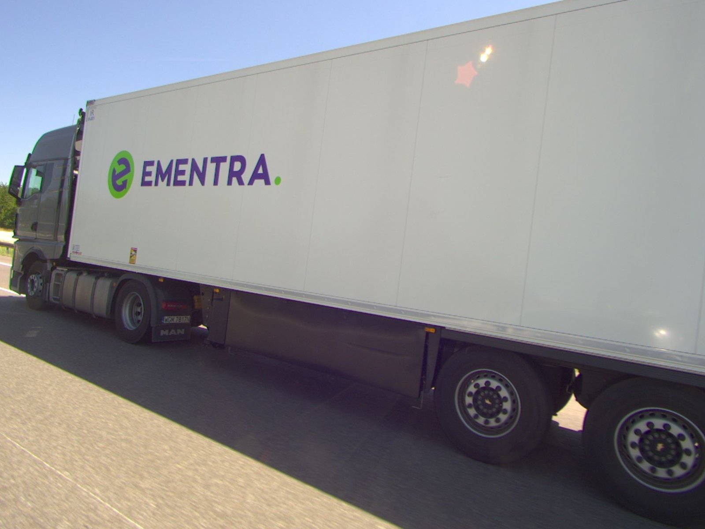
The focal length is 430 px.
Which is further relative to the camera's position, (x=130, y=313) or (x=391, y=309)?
(x=130, y=313)

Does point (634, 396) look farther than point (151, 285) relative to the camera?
No

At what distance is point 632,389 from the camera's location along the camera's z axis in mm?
4800

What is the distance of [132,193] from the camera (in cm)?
709

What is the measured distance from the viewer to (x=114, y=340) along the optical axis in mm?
7053

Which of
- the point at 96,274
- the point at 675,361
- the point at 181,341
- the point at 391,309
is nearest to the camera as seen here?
the point at 675,361

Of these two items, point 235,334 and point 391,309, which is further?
point 235,334

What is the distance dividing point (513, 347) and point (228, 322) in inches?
166

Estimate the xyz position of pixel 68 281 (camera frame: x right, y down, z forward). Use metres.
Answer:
(-5.25, 0.32, 8.07)

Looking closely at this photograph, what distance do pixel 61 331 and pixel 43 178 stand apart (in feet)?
11.5

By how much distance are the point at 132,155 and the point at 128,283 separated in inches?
79.2

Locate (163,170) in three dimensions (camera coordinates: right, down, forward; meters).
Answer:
(-2.90, -1.38, 6.71)

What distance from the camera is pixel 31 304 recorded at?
962cm

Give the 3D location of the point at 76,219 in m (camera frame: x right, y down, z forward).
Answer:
(-5.17, -0.80, 8.18)

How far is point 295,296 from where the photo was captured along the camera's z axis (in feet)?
16.6

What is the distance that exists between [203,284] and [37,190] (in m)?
5.34

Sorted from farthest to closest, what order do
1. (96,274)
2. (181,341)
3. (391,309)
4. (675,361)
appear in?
(96,274), (181,341), (391,309), (675,361)

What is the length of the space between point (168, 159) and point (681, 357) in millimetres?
6640

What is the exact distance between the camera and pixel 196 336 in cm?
606

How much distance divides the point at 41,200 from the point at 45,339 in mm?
3696

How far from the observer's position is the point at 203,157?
6.21 m

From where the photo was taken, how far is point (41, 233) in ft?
29.3

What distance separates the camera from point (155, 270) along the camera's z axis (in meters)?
6.56
